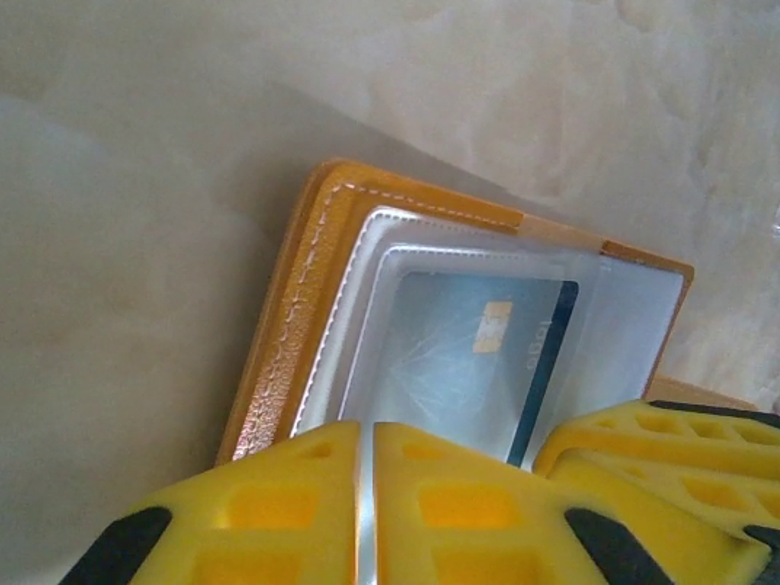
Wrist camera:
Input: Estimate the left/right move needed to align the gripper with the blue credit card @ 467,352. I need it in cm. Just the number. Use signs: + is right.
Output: 2.0
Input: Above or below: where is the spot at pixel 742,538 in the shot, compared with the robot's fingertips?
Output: below
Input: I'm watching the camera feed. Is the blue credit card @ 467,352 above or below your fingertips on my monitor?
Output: above
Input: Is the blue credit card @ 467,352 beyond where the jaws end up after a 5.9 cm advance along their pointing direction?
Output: no
